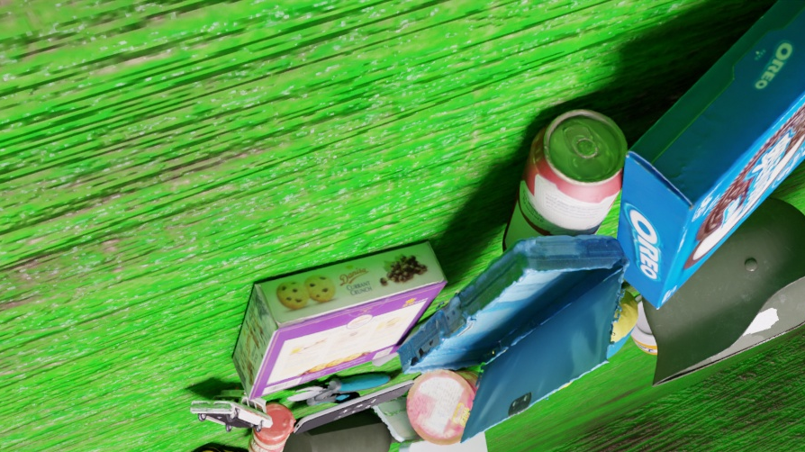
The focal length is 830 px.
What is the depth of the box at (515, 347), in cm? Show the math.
Edges: (440, 369), (604, 235)
Actual span ≈ 16.5 cm
Span in the image = √((604 − 440)² + (369 − 235)²) = 212 px
Distance from the camera = focal length × actual span / span in the image = 830 × 16.5 / 212 = 64.6 cm
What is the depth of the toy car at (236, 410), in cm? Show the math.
Edges: (189, 410), (266, 410)
Actual span ≈ 7.0 cm
Span in the image = 266 − 189 = 77 px
Distance from the camera = focal length × actual span / span in the image = 830 × 7.0 / 77 = 75.5 cm
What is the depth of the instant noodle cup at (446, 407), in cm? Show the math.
Edges: (442, 369), (442, 445)
Actual span ≈ 9.9 cm
Span in the image = 445 − 369 = 76 px
Distance from the camera = focal length × actual span / span in the image = 830 × 9.9 / 76 = 108.1 cm
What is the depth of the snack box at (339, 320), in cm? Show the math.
Edges: (233, 349), (445, 281)
Actual span ≈ 17.9 cm
Span in the image = √((445 − 233)² + (349 − 281)²) = 223 px
Distance from the camera = focal length × actual span / span in the image = 830 × 17.9 / 223 = 66.6 cm
